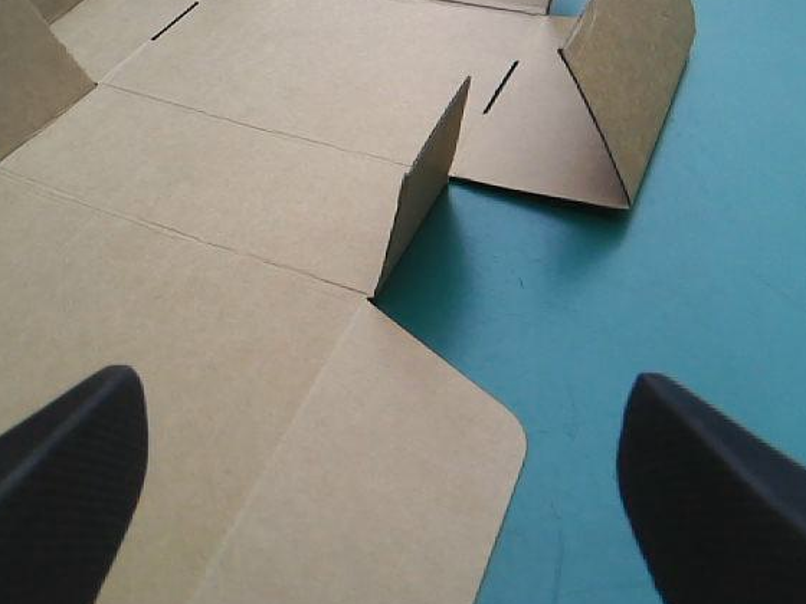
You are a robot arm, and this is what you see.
Prompt: Would the gripper still be short of the small slit @ (514, 65) after advancing 100 cm in the direction it points?
Response: No.

Prompt: Gripper needs to face the small slit @ (514, 65). What's the shift across and up/down? A rough figure will do.
Response: Right by 9 cm; up by 1 cm.

